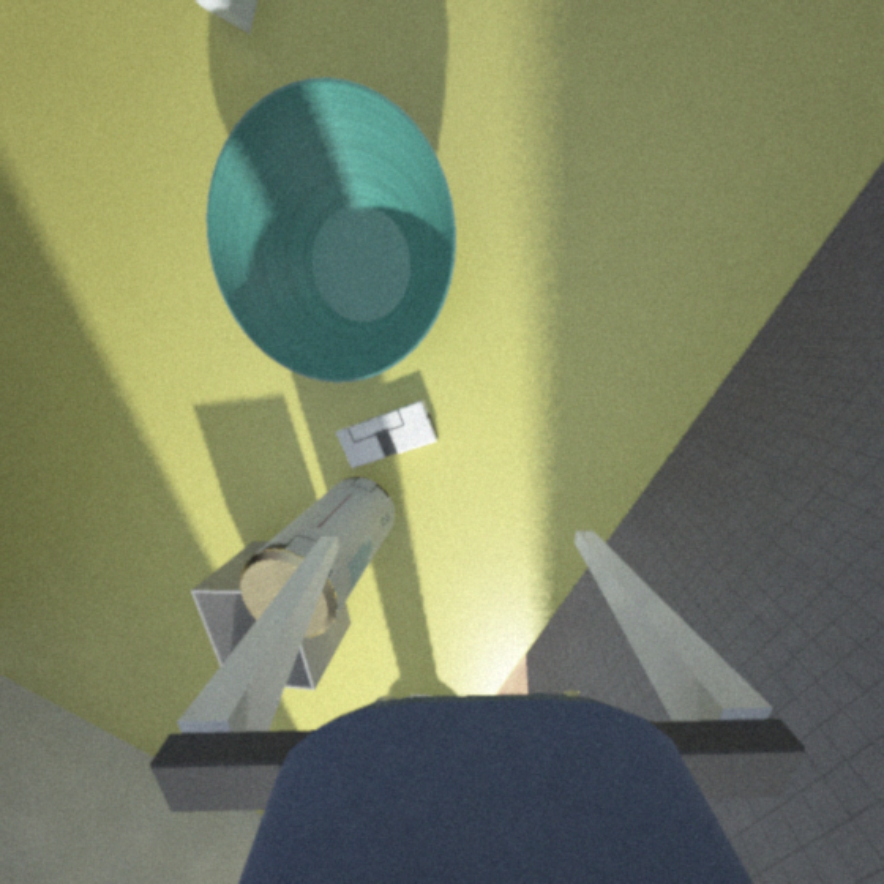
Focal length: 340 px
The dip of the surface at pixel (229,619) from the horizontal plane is 90 degrees.
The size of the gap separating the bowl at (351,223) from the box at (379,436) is 1.9 inches.
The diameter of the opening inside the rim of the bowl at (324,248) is 6.3 inches.
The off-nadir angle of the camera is 20 degrees.
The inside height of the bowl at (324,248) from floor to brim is 2.1 inches.
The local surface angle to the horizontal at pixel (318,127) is 55 degrees.
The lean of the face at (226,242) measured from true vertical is 29 degrees.
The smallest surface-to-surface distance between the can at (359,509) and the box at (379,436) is 0.4 inches.
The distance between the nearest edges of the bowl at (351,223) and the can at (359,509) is 3.7 inches.
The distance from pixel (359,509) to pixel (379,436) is 2.4 inches.
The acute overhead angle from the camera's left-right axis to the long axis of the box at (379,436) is 21 degrees.
